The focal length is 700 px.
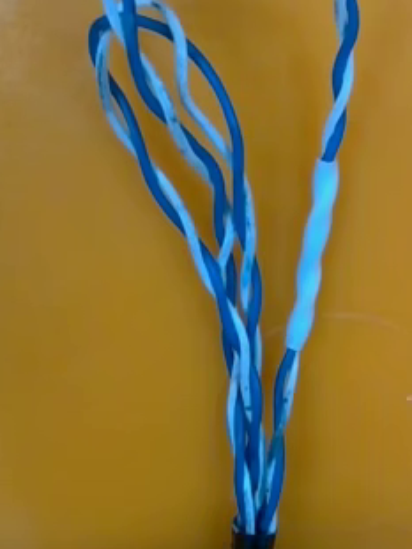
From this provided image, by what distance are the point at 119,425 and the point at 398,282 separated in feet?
0.129

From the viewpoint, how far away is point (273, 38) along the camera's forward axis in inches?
2.95

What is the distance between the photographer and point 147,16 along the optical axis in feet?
0.246

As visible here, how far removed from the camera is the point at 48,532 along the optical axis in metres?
0.095

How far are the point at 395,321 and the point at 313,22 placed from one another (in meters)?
0.035

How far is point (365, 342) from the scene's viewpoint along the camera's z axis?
84 millimetres

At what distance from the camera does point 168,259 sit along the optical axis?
0.083 metres

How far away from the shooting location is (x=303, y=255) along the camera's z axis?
0.268 ft

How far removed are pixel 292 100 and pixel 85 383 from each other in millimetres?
43

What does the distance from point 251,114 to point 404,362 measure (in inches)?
1.37

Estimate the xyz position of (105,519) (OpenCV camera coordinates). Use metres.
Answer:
(-0.013, 0.033, 0.094)

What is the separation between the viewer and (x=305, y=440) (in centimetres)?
8.8

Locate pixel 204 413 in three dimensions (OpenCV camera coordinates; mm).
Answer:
(0, 18, 89)

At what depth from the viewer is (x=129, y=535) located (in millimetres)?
95

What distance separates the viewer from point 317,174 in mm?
79

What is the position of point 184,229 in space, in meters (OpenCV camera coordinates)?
(-0.002, -0.005, 0.081)
